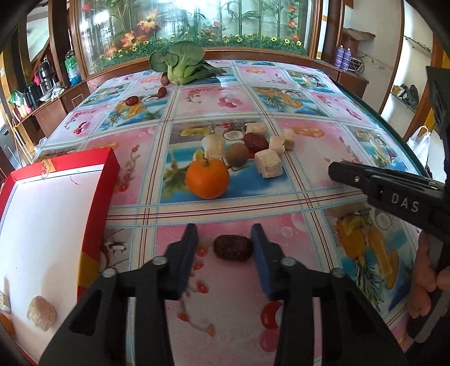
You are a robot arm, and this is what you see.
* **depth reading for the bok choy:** 29.6 centimeters
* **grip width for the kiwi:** 2.2 centimeters
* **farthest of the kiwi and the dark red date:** the kiwi
